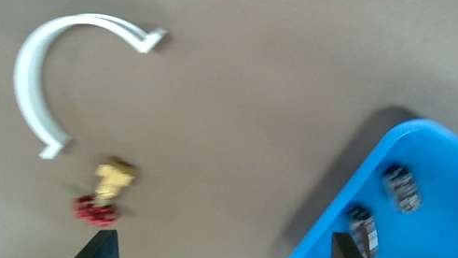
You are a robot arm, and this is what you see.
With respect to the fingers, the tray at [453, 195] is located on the right.
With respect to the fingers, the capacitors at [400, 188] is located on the right.
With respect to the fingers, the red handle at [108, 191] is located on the left.
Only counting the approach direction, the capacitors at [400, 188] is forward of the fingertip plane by 9 in.
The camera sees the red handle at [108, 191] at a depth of 16 in.
